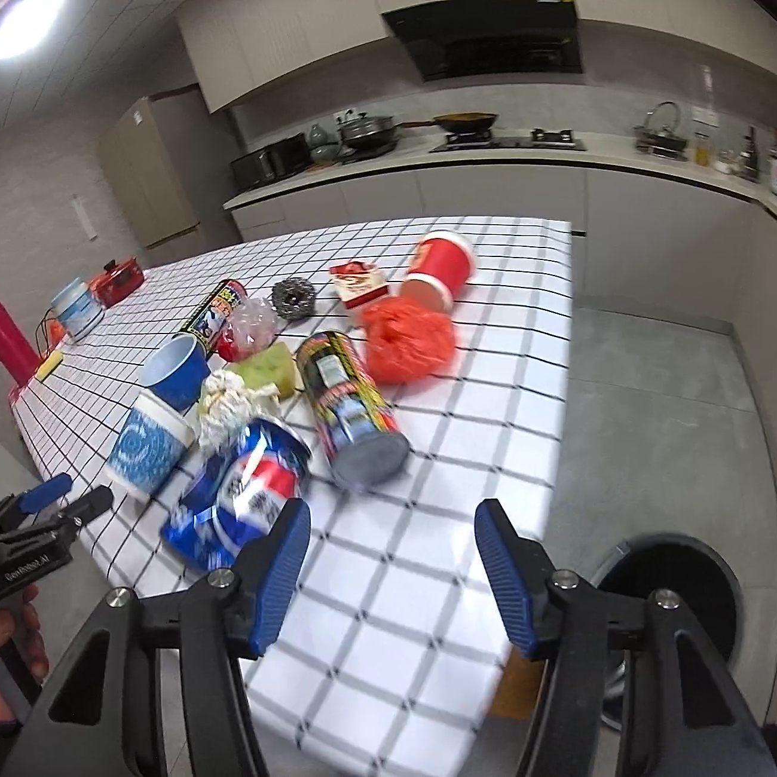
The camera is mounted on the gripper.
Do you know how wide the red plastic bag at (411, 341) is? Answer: 7.1 cm
